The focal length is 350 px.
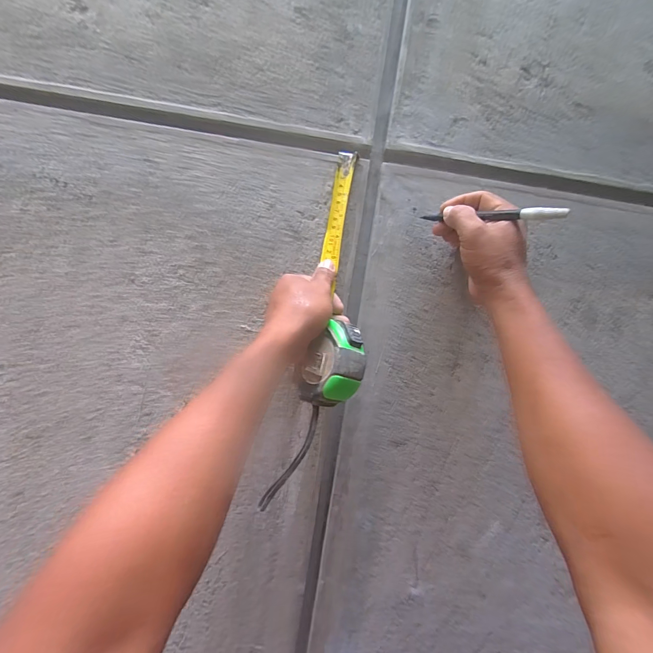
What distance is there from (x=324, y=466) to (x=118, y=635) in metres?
0.299

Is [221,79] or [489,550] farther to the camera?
[489,550]

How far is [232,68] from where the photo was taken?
15.81 inches

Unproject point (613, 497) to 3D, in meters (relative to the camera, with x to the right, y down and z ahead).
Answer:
(0.187, 0.112, 0.226)

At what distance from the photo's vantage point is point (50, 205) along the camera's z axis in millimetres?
406

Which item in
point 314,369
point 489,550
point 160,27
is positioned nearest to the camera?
point 314,369

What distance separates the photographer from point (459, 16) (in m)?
0.402

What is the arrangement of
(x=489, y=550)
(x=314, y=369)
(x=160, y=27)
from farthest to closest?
(x=489, y=550) > (x=160, y=27) > (x=314, y=369)

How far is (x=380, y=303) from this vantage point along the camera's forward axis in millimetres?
429

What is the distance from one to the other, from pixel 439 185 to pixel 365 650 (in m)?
0.612

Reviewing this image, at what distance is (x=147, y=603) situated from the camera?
18.4cm

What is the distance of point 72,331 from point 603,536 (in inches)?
21.10

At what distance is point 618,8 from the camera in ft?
1.323

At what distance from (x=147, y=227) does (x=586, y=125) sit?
53.7cm

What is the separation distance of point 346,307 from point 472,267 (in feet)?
0.510

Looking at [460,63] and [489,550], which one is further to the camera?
[489,550]

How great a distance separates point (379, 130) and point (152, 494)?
1.392 ft

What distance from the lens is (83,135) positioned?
0.398 meters

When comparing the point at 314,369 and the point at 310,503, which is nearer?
the point at 314,369

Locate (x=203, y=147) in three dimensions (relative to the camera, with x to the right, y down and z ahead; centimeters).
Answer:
(-14.4, -20.9, 40.4)

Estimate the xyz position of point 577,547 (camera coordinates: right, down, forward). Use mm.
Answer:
(167, 148, 231)

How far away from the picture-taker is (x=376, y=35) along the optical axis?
40.1 cm

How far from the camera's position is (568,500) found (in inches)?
9.56
